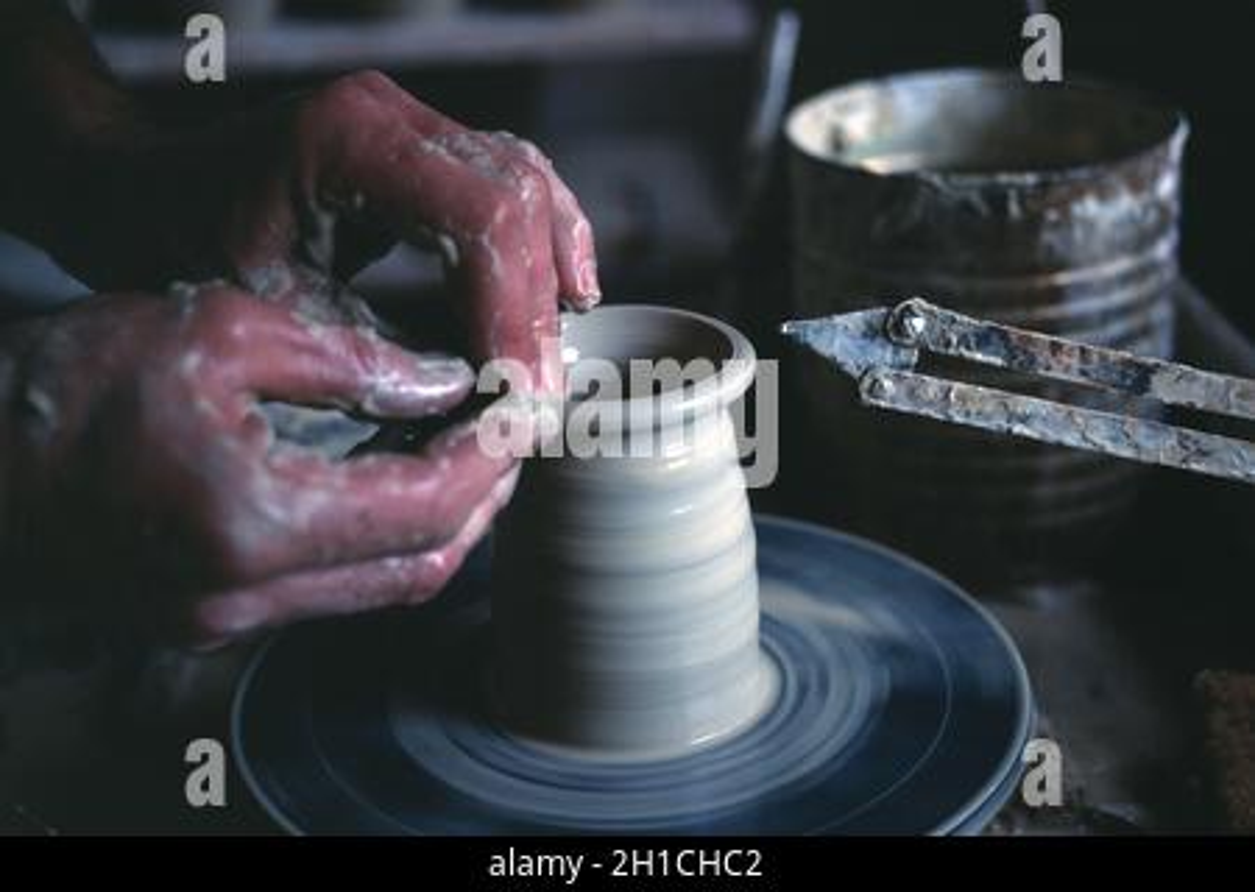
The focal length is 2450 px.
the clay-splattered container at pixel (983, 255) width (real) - 5 inches
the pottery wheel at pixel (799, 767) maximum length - 9 inches
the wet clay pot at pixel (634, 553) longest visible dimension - 5 inches
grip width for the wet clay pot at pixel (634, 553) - 3 inches
